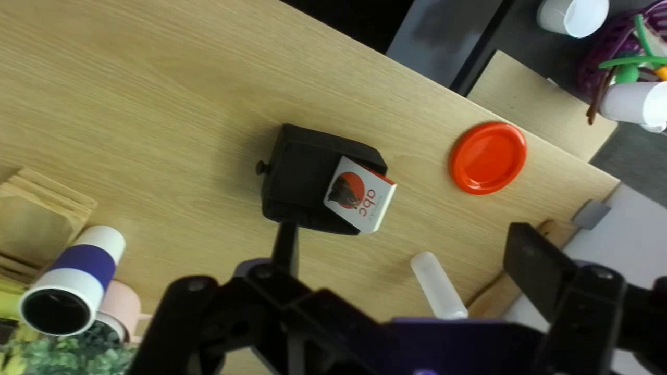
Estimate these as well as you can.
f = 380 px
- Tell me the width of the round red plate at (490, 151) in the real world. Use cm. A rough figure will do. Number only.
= 14
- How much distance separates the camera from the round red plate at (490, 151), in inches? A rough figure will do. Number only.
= 26
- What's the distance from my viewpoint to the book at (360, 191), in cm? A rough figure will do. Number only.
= 60
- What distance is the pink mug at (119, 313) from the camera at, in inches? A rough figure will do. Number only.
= 26
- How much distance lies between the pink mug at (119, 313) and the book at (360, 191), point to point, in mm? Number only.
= 465
